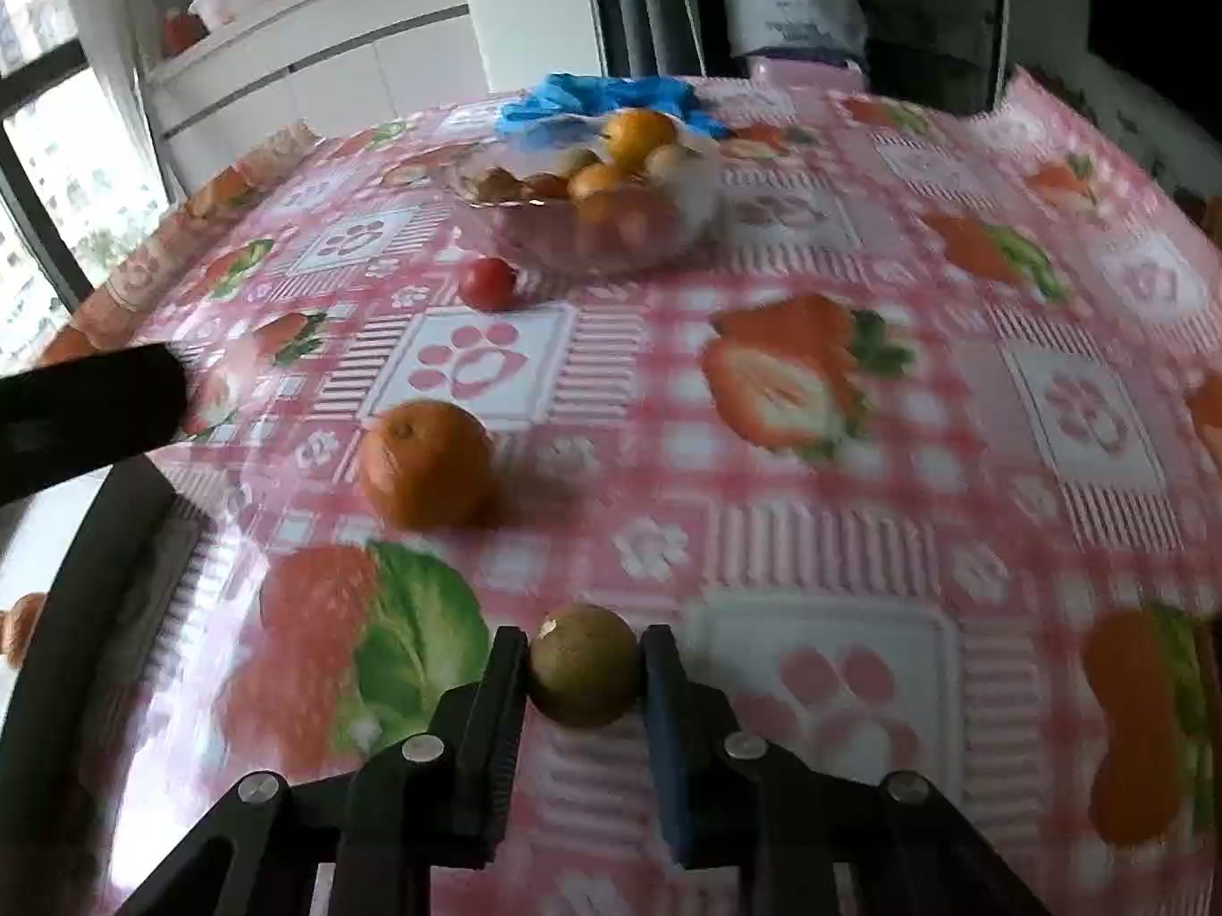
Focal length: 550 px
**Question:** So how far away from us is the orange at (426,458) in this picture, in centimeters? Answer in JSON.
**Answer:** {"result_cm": 14}

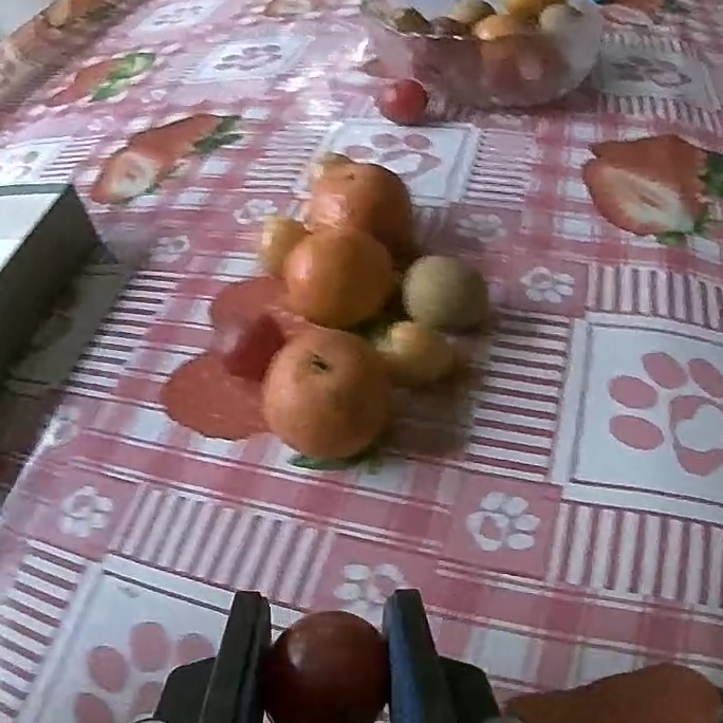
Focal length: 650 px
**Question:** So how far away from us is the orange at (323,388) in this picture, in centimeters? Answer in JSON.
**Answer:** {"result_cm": 18}

